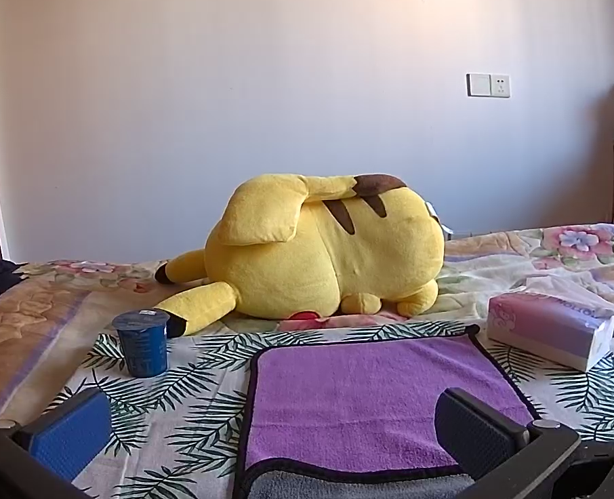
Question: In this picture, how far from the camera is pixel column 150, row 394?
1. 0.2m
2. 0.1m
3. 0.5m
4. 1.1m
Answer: 3

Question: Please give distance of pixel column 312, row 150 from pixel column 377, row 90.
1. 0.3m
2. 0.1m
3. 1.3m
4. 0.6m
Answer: 1

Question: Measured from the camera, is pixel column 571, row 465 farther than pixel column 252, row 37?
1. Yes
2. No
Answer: 2

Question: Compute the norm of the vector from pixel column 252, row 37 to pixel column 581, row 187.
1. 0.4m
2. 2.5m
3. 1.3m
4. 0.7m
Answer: 3

